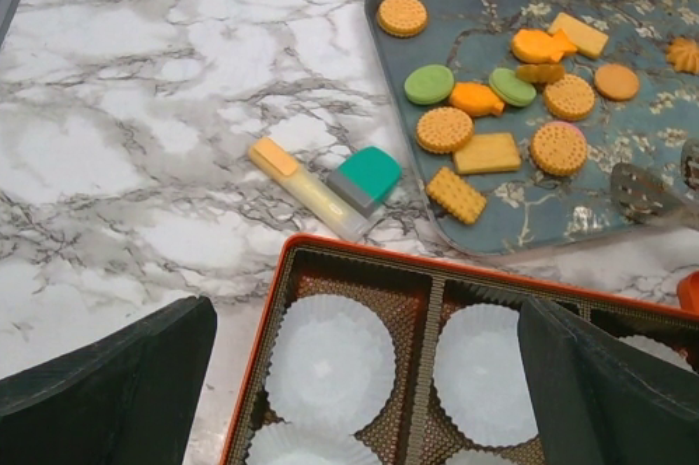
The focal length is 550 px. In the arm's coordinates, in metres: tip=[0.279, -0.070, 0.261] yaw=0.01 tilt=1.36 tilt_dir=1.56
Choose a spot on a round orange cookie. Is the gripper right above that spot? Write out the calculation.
Round orange cookie: pixel (558, 143)
Spot straight below the gripper: (338, 440)
Offset right in the picture ≈ 0.174 m
Offset up in the picture ≈ 0.241 m
Picture right, in the arm's axes = (cos(yaw), sin(yaw)) = (cos(0.01), sin(0.01)) = (1.000, 0.010)
Picture up, in the arm's axes = (-sin(yaw), cos(yaw)) = (-0.010, 1.000)
Move = offset right × picture right + offset up × picture up = 0.174 × (1.000, 0.010) + 0.241 × (-0.010, 1.000) = (0.172, 0.243) m
New position = tip + move = (0.279, -0.070) + (0.172, 0.243) = (0.451, 0.173) m
Length of the move = √(0.172² + 0.243²) = 0.298 m
Lined up (within 0.02 m)? 0.298 ≥ 0.02, so no
